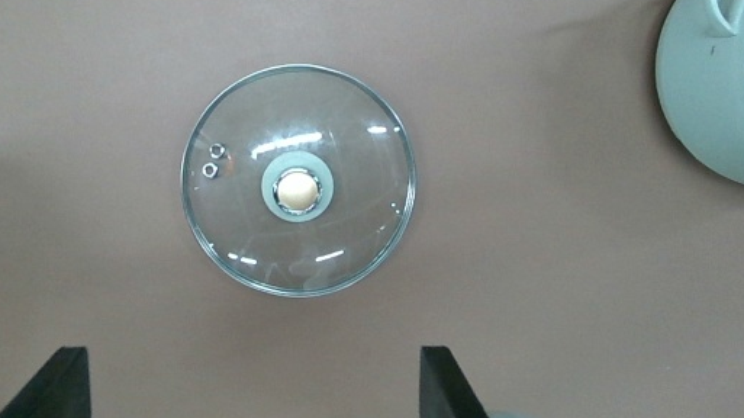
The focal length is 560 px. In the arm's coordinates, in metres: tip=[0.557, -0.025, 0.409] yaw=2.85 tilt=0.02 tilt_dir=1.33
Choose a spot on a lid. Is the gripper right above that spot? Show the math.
Lid: pixel (298, 170)
Where the gripper would land: (281, 168)
Error right in the picture ~ 0.016 m
Error up in the picture ~ -0.001 m
Picture right, in the arm's axes = (cos(yaw), sin(yaw)) = (cos(2.85), sin(2.85)) = (-0.958, 0.287)
Picture up, in the arm's axes = (-sin(yaw), cos(yaw)) = (-0.287, -0.958)
Move = error right * picture right + error up * picture up = 0.016 * (-0.958, 0.287) + (-0.001) * (-0.287, -0.958) = (-0.015, 0.006) m
New position = tip + move = (0.557, -0.025) + (-0.015, 0.006) = (0.542, -0.019) m
Length of the move = sqrt((-0.015)**2 + 0.006**2) = 0.016 m
Lined up (within 0.02 m)? 0.016 < 0.02, so yes
